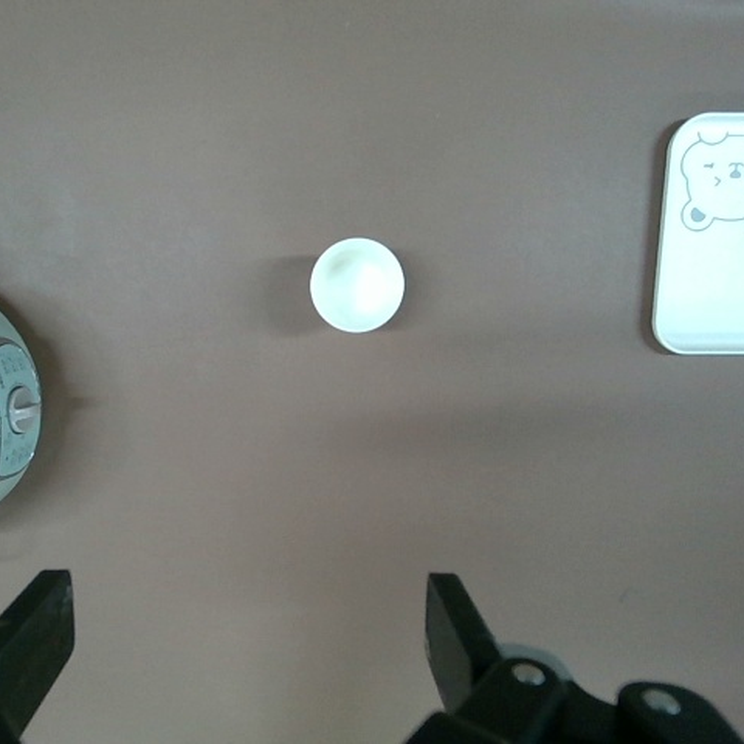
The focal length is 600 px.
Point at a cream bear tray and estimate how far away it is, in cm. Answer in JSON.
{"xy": [721, 264], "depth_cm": 56.8}
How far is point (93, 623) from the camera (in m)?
0.629
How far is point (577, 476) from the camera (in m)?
0.601
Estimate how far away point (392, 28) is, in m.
0.544
